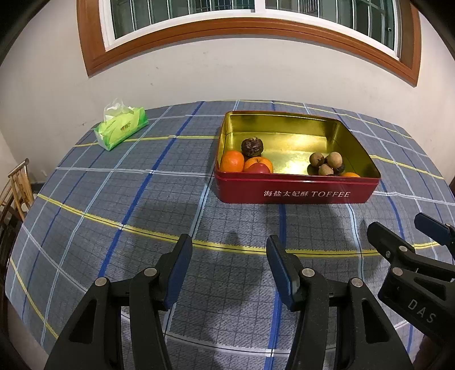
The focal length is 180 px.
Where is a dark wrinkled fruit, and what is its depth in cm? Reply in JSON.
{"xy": [252, 147], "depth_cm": 27.6}
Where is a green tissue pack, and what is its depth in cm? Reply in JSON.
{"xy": [122, 121], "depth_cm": 34.6}
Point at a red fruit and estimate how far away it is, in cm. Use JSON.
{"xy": [258, 167], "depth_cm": 20.0}
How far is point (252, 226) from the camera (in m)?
0.20
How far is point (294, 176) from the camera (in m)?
0.19
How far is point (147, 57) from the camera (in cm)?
47.3
